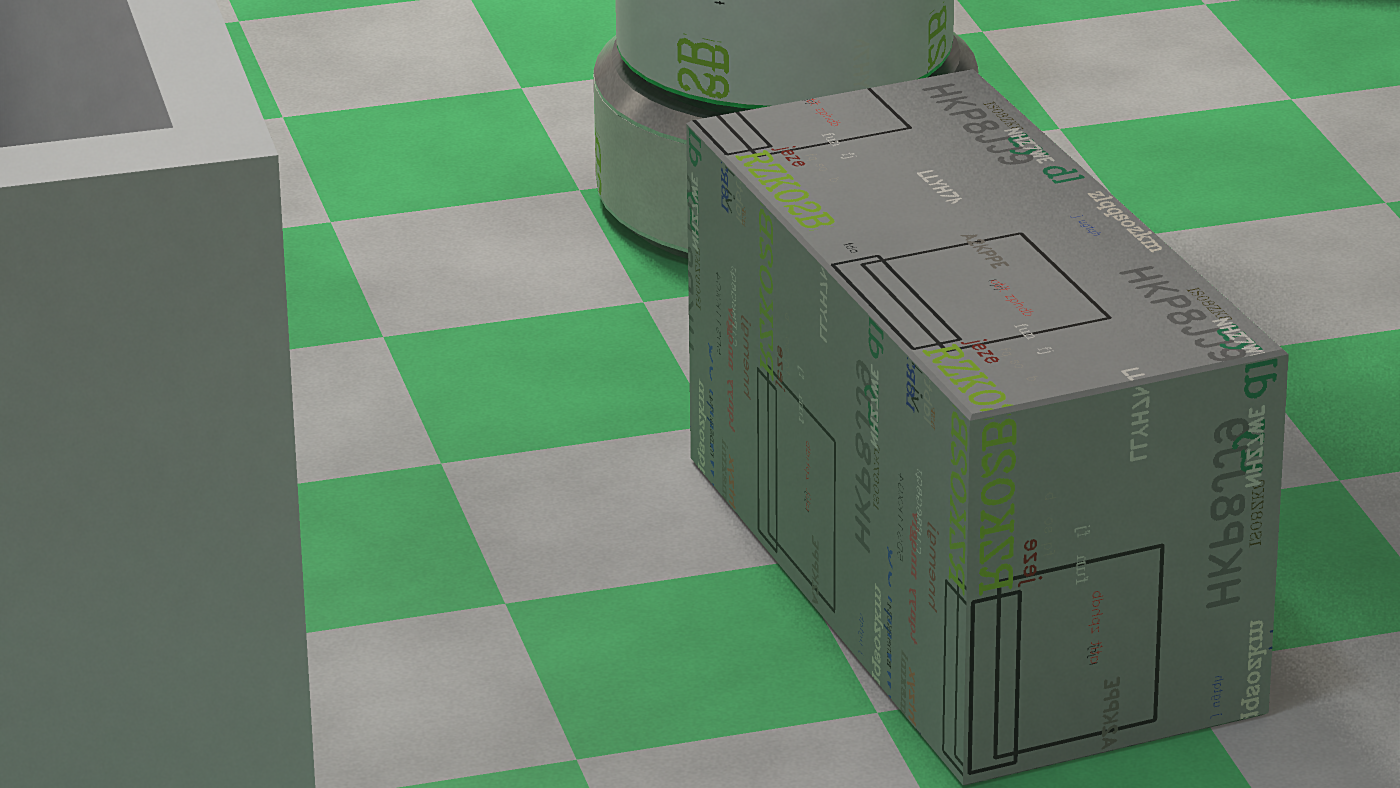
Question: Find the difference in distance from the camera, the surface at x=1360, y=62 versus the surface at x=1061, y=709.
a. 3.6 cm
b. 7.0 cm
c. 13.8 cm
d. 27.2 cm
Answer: d

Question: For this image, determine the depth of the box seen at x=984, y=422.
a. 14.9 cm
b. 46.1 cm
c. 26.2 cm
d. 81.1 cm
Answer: d

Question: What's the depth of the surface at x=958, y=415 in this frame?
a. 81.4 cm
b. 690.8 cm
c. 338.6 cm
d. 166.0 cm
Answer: a

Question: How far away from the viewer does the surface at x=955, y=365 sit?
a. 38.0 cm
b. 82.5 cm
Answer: b

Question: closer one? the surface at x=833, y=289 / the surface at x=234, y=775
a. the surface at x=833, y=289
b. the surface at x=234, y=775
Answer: b

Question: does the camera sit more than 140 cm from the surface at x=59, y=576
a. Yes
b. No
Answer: b

